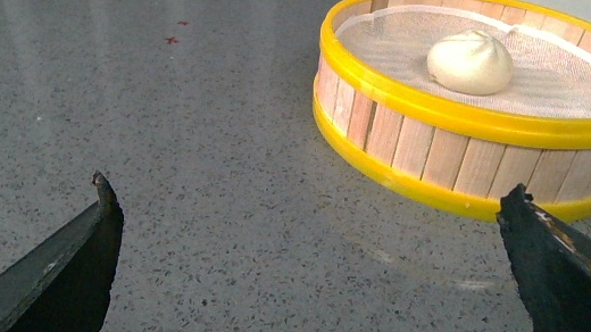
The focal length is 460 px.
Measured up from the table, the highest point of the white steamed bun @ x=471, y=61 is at 0.064 m.
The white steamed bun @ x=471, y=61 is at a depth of 0.308 m.
